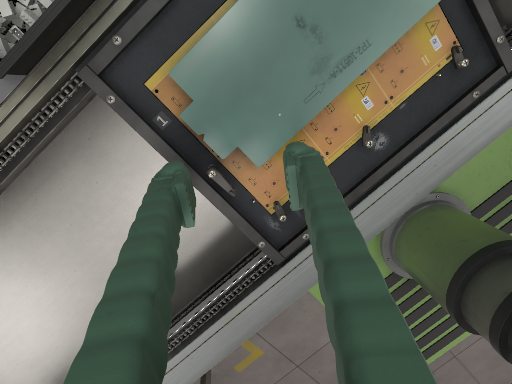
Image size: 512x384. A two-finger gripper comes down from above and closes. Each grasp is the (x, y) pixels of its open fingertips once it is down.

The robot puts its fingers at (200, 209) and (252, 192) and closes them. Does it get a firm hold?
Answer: No

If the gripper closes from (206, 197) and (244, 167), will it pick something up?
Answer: Yes

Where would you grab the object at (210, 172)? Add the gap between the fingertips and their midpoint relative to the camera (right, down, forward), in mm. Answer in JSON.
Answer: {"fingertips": [[208, 188], [234, 168]], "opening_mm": 31, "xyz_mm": [-32, -13, 289]}

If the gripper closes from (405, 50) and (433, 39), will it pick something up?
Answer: No

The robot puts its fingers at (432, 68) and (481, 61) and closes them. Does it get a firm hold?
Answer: Yes

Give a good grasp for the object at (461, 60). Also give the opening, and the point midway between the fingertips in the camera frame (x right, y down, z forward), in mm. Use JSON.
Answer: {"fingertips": [[440, 68], [474, 45]], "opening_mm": 35, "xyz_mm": [186, -124, 283]}

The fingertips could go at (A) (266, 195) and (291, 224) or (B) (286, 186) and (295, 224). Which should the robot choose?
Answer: A

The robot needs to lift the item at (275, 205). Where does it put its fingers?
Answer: [[265, 216], [292, 203]]

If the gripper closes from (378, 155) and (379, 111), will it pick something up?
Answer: No

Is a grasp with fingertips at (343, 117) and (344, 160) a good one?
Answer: No

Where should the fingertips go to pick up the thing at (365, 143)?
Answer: [[357, 158], [377, 113]]

